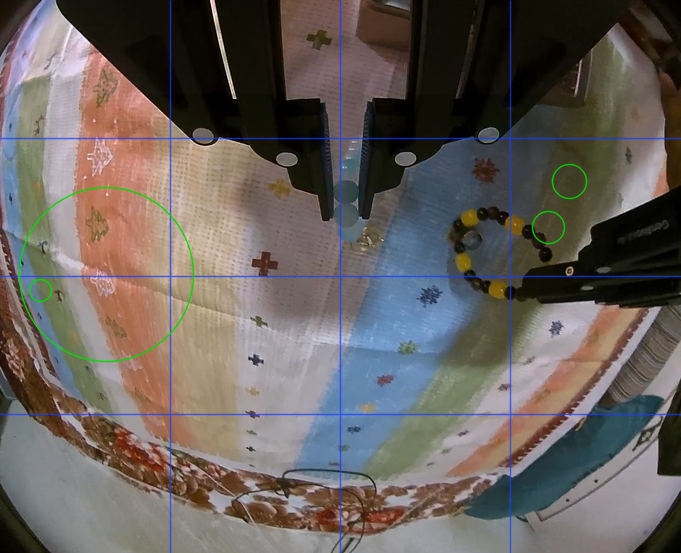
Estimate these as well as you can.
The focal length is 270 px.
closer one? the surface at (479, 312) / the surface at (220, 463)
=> The surface at (479, 312).
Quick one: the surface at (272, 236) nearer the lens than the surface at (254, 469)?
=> Yes.
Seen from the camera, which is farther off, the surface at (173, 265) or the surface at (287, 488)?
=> The surface at (287, 488).
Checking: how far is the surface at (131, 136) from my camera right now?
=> 14.7 cm.
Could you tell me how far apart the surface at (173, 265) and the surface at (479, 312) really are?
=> 28.6 cm.
